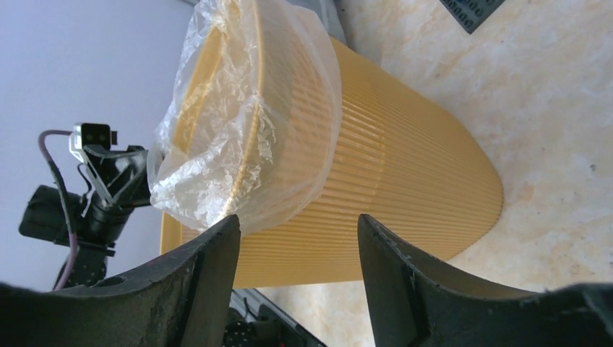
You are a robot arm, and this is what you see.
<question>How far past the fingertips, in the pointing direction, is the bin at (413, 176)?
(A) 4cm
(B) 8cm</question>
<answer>(B)</answer>
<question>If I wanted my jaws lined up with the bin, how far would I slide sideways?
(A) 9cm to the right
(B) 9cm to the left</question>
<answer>(A)</answer>
